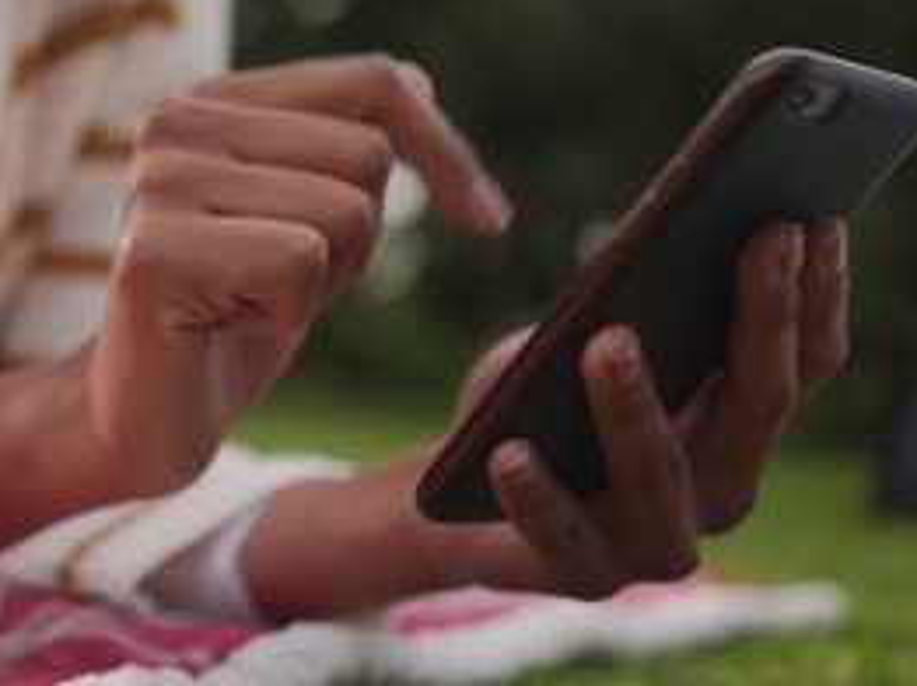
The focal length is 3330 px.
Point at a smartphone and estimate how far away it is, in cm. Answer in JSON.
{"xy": [687, 260], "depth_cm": 73.7}
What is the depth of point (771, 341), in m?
0.77
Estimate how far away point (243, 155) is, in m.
0.73
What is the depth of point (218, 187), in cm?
71.7
